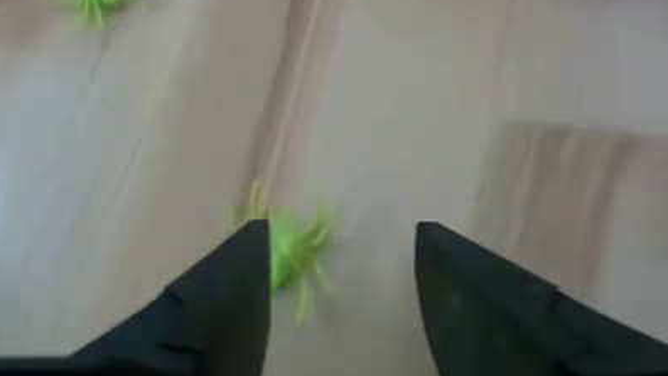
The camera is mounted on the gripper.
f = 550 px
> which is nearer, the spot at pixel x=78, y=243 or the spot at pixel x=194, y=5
spot at pixel x=78, y=243
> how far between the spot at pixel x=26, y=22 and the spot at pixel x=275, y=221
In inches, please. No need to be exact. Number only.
4
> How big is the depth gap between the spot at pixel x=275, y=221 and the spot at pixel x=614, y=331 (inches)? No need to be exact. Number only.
3
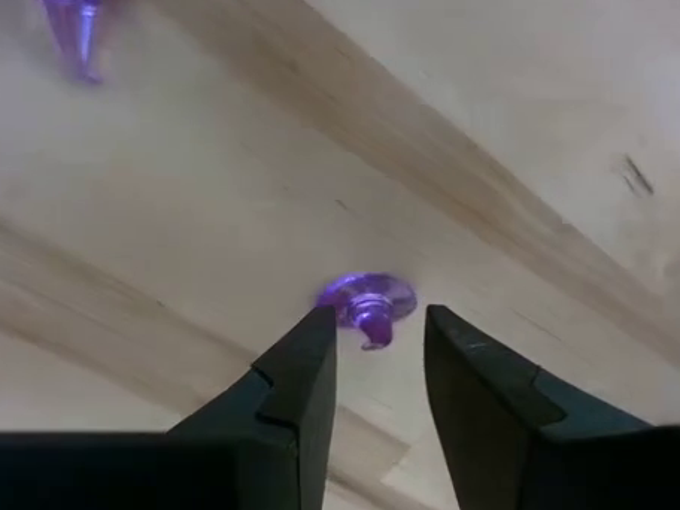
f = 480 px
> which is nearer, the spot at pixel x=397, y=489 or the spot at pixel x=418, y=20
spot at pixel x=418, y=20
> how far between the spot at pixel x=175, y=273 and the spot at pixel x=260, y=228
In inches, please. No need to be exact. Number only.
1
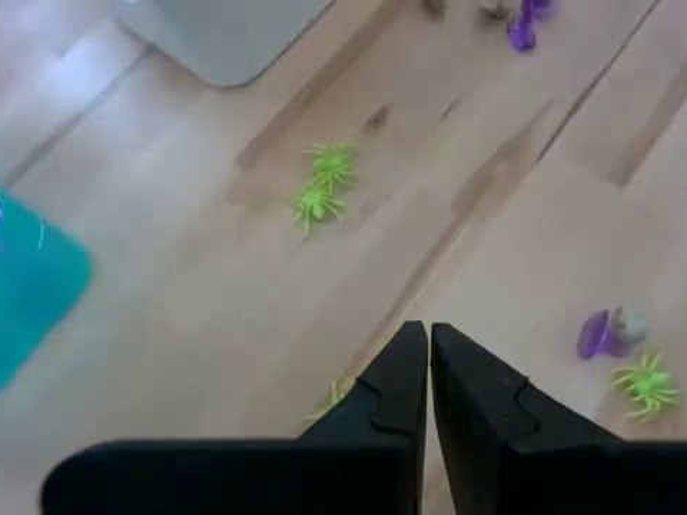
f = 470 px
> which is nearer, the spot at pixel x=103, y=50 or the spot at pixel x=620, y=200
spot at pixel x=620, y=200
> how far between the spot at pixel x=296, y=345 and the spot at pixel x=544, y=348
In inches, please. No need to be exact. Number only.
5
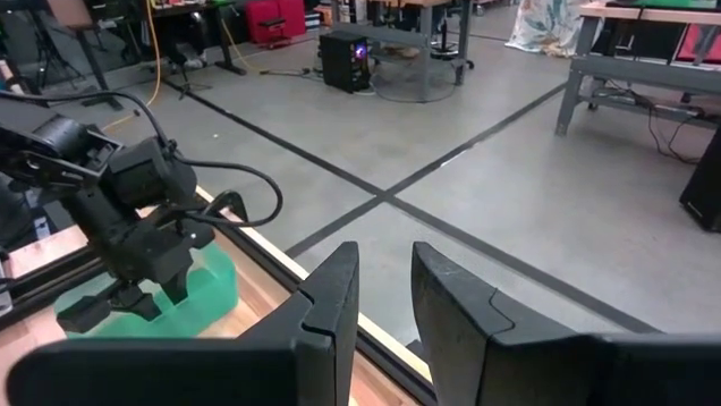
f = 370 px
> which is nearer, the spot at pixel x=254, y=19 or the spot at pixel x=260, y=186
spot at pixel x=260, y=186
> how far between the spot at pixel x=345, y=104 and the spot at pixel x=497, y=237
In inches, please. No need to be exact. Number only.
78
